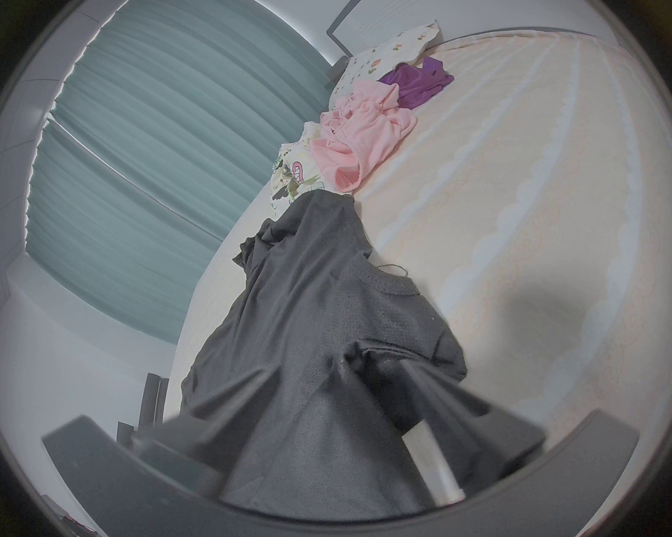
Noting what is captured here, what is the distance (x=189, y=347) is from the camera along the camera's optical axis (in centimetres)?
50.7

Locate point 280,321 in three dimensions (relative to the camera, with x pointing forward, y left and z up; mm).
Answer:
(185, 57, -55)

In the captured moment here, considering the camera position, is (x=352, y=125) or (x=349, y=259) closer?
(x=349, y=259)

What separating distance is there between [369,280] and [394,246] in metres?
0.042

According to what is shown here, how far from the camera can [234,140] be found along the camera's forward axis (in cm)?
111.6

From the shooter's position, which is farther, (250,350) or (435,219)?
(250,350)

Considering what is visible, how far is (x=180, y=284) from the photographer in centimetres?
153.1

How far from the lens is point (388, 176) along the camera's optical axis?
20.2cm

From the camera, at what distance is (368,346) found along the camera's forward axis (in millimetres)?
99

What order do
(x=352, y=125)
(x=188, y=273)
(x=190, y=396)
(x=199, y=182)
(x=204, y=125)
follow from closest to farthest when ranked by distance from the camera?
1. (x=352, y=125)
2. (x=190, y=396)
3. (x=204, y=125)
4. (x=199, y=182)
5. (x=188, y=273)

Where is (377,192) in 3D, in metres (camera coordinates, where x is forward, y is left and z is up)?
(0.200, -0.048, 0.087)

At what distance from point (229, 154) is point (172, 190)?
1.776 ft

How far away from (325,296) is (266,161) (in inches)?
59.93

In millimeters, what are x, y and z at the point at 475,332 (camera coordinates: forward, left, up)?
(81, -74, -33)

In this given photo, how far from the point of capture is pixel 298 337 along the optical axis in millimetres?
160

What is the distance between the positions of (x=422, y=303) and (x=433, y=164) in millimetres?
151

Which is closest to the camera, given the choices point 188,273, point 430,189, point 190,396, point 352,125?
point 430,189

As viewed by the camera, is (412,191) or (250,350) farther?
(250,350)

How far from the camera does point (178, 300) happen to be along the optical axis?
1.606 m

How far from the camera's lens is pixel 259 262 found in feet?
0.983

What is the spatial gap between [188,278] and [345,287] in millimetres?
2013

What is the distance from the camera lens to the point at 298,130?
4.129 feet

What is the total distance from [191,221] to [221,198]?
0.333m
